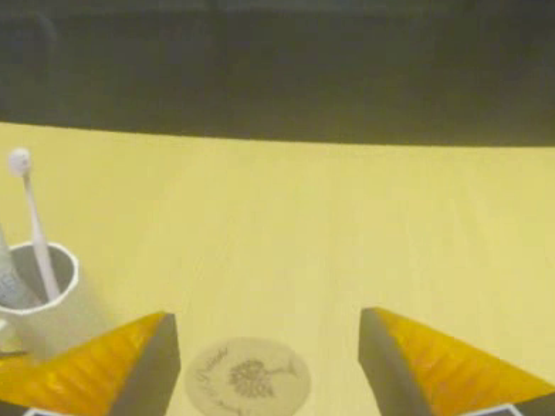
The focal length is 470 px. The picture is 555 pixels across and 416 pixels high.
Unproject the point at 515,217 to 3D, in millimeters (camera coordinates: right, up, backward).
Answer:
(257, -24, -452)

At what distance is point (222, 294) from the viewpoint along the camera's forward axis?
0.39 meters

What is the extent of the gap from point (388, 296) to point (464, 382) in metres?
0.28

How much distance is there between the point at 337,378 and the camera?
31.3 cm

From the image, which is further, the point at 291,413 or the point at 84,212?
the point at 84,212

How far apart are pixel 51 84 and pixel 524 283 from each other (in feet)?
2.62

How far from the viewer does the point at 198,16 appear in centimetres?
60.9

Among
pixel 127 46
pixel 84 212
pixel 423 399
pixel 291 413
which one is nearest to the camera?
pixel 423 399

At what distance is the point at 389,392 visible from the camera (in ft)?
0.39

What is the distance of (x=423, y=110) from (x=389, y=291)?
351 mm

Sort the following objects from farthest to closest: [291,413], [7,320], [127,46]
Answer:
[127,46] → [291,413] → [7,320]

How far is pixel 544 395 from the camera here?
0.274 ft

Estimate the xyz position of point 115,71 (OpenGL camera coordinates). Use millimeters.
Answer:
(-273, 249, -698)

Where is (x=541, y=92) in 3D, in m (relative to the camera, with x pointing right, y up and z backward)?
(0.382, 0.167, -0.559)

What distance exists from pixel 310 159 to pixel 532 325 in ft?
1.16

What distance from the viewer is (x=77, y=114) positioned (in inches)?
30.07

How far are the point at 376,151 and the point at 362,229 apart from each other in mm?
176

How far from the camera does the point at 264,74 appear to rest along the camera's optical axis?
0.64 metres

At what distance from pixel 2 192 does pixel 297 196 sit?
37.4cm

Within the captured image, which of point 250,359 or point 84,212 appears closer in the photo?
point 250,359

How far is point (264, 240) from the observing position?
1.473ft

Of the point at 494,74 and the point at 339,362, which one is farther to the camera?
the point at 494,74

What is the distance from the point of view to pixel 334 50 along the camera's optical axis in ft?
1.94
